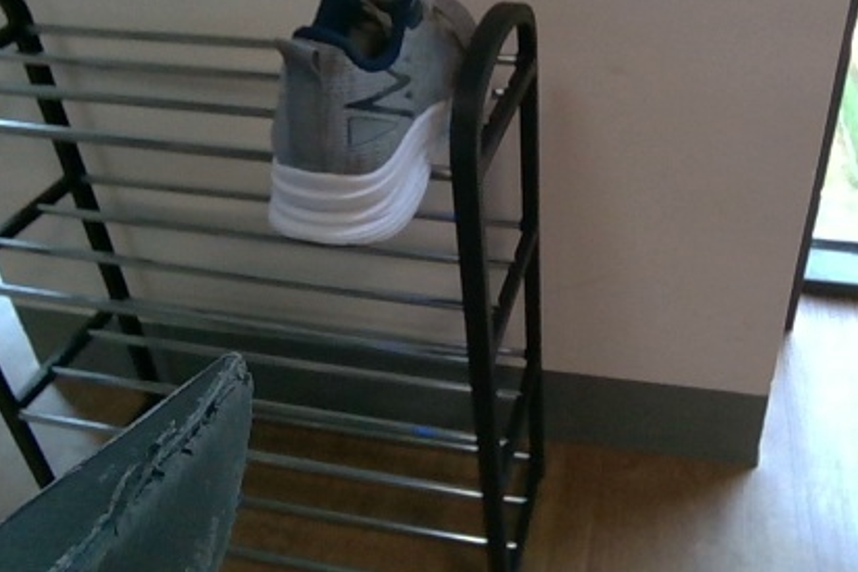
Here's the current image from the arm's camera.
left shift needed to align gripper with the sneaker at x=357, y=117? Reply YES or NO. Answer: YES
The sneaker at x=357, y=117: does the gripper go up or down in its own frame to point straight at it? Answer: Down.
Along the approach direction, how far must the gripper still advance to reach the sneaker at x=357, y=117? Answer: 36.1 centimetres forward.
